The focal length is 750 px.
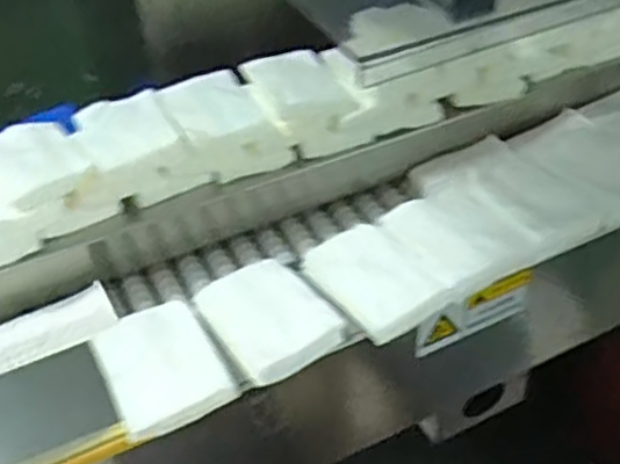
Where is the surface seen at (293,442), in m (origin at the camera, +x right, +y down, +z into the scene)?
(-0.028, 0.347, 1.211)

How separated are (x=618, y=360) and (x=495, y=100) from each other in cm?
53.2

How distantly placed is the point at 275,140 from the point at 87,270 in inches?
8.10

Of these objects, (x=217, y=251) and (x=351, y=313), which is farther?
(x=217, y=251)

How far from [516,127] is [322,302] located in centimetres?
36.9

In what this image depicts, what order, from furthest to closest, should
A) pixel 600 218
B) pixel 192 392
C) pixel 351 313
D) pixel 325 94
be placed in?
pixel 325 94 > pixel 600 218 > pixel 351 313 > pixel 192 392

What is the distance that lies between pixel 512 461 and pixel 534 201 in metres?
0.80

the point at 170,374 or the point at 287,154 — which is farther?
the point at 287,154

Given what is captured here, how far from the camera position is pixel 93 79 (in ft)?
7.17

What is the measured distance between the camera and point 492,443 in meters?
1.27

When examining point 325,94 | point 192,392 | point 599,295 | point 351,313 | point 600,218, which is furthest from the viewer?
point 599,295

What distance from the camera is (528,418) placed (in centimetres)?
122.2

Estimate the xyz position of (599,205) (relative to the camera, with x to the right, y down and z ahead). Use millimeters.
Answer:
(238, -21, 614)

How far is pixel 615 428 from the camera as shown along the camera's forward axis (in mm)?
1175

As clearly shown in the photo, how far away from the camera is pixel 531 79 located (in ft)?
2.54

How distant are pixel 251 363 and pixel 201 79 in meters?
0.31

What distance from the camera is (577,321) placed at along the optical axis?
1138 millimetres

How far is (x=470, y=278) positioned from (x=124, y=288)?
12.62 inches

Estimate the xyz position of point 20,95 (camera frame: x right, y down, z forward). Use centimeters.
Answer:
(-86.3, -40.4, 225.8)

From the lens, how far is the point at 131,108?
0.67 m

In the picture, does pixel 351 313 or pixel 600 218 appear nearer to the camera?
pixel 351 313

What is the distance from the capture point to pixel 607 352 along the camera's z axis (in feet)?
3.63

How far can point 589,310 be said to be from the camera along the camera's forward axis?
111.9 centimetres
